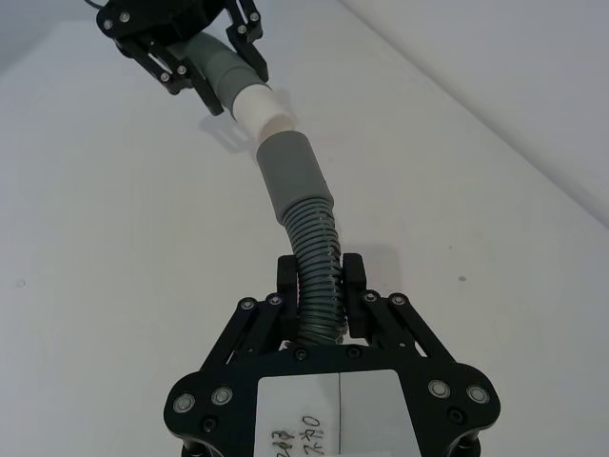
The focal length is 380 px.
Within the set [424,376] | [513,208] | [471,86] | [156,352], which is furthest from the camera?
[471,86]

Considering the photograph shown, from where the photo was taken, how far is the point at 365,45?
475 mm

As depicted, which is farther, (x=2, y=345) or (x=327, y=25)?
(x=327, y=25)

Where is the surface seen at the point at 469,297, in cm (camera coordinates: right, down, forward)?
(12.3, 5.2, 28.2)

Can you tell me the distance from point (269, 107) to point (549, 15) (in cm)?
28.5

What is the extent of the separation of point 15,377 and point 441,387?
0.28 meters

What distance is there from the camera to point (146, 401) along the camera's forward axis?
0.782 ft

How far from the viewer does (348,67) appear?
0.45 meters

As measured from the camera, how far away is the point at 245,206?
0.33m

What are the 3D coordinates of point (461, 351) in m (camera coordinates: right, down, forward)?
(0.108, 0.086, 0.260)

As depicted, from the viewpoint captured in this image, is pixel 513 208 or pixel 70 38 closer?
pixel 513 208

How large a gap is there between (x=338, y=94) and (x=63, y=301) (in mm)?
330

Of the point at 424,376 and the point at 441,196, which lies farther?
the point at 441,196

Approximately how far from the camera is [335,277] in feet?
0.54

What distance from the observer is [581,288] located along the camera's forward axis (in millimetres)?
284

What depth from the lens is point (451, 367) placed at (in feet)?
0.37

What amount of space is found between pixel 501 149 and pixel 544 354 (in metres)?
0.20

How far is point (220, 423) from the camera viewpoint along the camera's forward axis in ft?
0.33

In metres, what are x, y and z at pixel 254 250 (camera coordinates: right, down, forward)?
(-0.042, 0.018, 0.304)

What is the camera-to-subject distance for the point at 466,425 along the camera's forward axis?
9.7cm

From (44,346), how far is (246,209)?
178mm

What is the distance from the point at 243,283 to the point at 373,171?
0.16 m

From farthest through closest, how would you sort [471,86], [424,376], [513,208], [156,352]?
[471,86] → [513,208] → [156,352] → [424,376]
